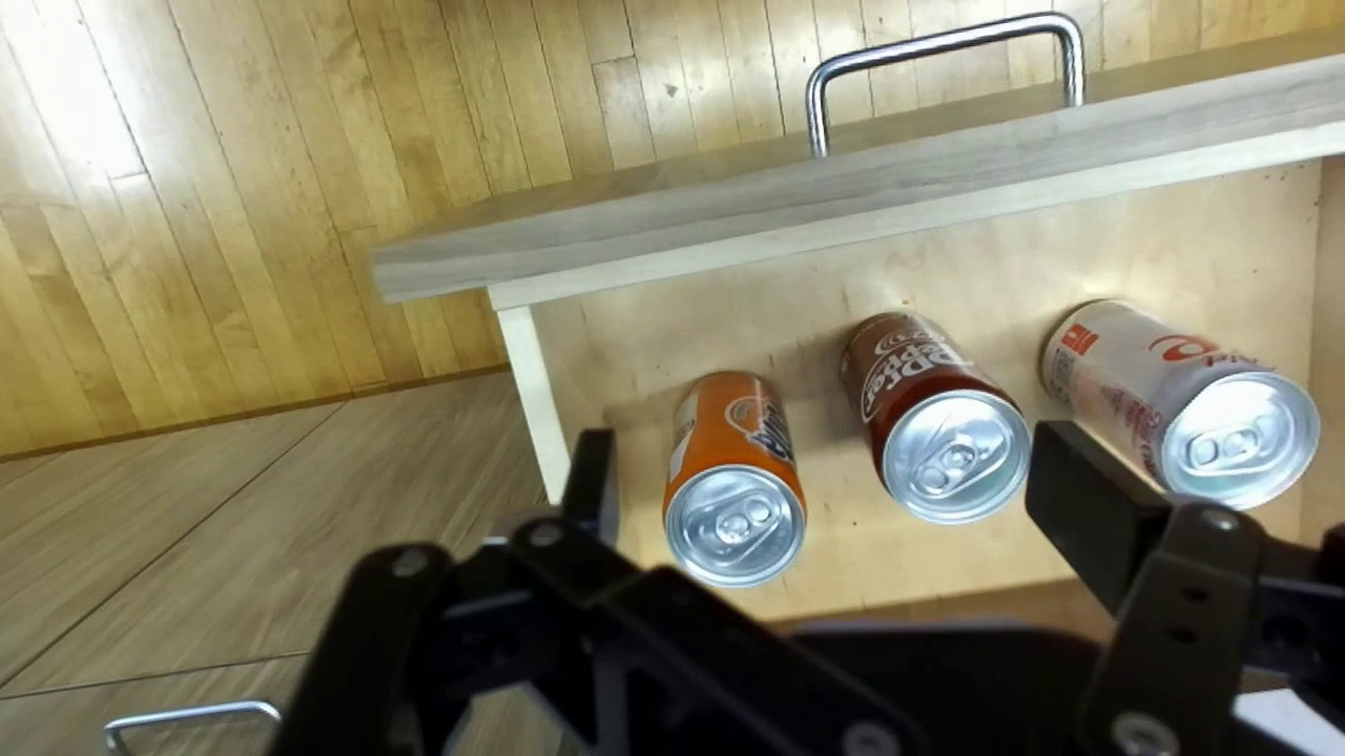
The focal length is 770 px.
the orange can at pixel (732, 474) aperture needed = 5.0 cm
d(the orange can at pixel (732, 474), the Dr Pepper can at pixel (935, 420)) = 7.6 cm
